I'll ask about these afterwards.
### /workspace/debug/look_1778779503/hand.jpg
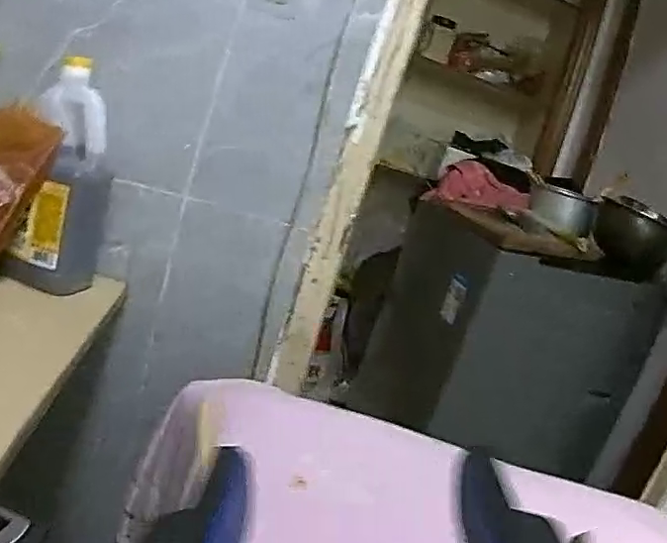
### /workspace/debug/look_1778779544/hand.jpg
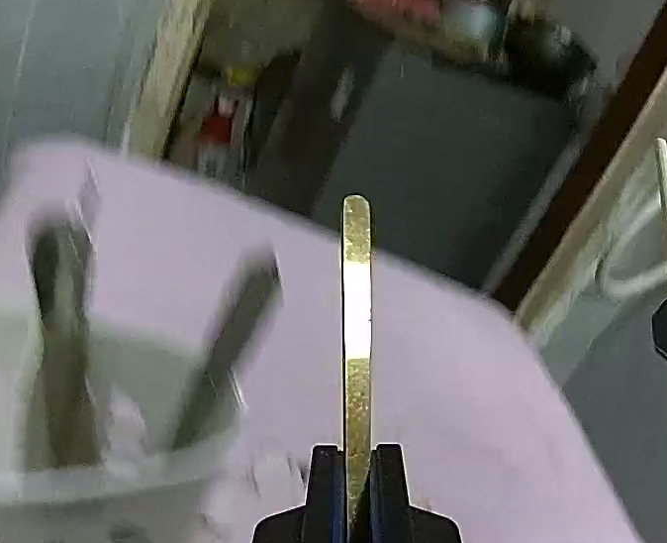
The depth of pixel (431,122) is 118.0 cm.
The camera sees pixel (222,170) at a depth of 175.3 cm.
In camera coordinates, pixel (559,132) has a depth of 126.3 cm.
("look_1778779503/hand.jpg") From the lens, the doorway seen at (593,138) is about 182.7 cm away.
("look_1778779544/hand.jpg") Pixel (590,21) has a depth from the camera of 129.8 cm.
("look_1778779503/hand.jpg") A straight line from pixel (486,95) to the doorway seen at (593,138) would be 41.1 cm long.
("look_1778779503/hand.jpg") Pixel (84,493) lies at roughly 80.1 cm from the camera.
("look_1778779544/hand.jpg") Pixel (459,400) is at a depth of 44.1 cm.
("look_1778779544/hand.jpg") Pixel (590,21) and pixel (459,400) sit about 123.1 cm from each other.
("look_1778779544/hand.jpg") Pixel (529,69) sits 124.5 cm from the camera.
